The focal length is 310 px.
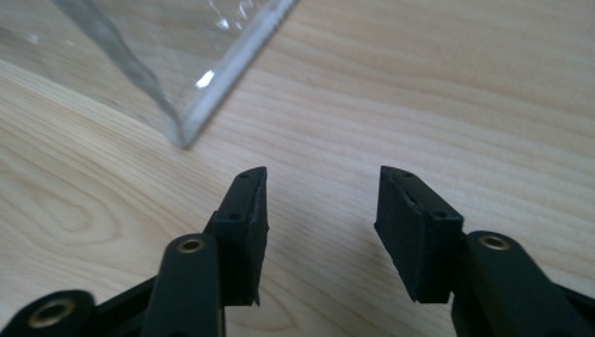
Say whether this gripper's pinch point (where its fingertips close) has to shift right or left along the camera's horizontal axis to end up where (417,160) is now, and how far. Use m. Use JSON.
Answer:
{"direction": "right", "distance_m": 0.043}

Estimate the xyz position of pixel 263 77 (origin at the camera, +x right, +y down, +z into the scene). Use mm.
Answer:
(-17, -47, 158)

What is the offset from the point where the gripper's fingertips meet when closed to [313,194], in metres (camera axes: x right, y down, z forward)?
(-0.002, 0.004, 0.014)

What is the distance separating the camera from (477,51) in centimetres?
16.1

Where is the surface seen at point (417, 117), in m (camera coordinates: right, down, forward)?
(0.056, -0.024, 0.143)

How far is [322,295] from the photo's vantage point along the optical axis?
0.108 m

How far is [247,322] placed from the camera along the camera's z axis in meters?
0.105

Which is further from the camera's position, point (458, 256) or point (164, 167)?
point (164, 167)

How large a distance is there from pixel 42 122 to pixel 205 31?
0.096 meters

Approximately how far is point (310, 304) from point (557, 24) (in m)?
0.199

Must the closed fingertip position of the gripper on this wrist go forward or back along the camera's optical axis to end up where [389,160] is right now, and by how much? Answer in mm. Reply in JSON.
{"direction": "forward", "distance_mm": 20}

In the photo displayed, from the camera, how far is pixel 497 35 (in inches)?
6.56

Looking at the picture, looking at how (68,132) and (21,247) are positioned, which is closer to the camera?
(21,247)

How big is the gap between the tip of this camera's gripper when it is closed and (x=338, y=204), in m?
0.016

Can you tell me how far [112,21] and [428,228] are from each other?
21.0 cm

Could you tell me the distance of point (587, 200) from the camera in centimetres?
12.1

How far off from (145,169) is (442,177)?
0.423 feet

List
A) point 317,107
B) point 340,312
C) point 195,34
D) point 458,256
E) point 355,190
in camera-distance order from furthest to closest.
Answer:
point 195,34 > point 317,107 > point 355,190 > point 340,312 > point 458,256

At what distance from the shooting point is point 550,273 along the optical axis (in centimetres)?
10.9

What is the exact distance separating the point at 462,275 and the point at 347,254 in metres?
0.052

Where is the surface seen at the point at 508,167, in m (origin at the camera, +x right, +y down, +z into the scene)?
(0.090, 0.000, 0.129)

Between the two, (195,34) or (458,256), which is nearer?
(458,256)

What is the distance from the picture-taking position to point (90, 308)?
0.052 meters

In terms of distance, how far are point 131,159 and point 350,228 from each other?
3.99 inches

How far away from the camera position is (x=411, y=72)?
156 millimetres

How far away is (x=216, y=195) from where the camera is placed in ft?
0.419

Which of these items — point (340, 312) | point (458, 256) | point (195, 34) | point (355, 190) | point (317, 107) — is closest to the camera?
point (458, 256)
